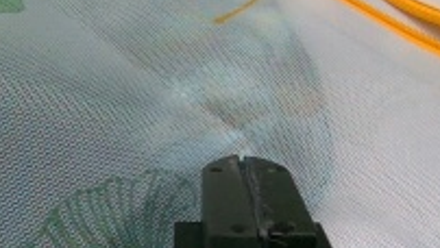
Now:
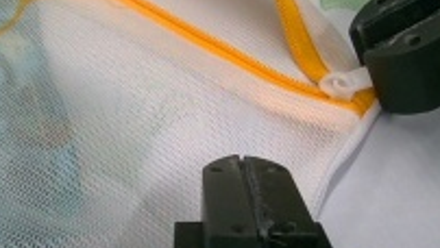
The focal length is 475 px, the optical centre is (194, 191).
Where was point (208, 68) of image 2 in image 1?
[427, 66]
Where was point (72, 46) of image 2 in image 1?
[312, 34]
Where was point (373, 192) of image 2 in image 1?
out of view
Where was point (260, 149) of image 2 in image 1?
out of view
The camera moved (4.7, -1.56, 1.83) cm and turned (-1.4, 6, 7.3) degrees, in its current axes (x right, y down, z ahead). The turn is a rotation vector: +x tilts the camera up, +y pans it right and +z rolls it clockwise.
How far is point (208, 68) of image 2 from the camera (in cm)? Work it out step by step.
In image 1: (427, 66)
Lens distortion: small
With the camera's turn undone = (427, 66) rotated by (1.4, -6, -7.3) degrees = (352, 35)
Disparity in x = 352 - 208 = 144 px
Pixels from centre = 352 - 194 = 158 px
Depth = (focal length * move right - pixels from centre * move ahead) / disparity = (475 * 4.7 - 158 * 1.83) / 144 = (2232.5 - 289.14) / 144 = 1943.36 / 144 = 13.5 cm
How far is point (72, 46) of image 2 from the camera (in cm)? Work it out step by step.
In image 1: (312, 34)
Lens distortion: small
With the camera's turn undone = (312, 34) rotated by (1.4, -6, -7.3) degrees = (240, 13)
Disparity in x = 240 - 72 = 168 px
Pixels from centre = 240 - 194 = 46 px
Depth = (focal length * move right - pixels from centre * move ahead) / disparity = (475 * 4.7 - 46 * 1.83) / 168 = (2232.5 - 84.18) / 168 = 2148.32 / 168 = 12.8 cm
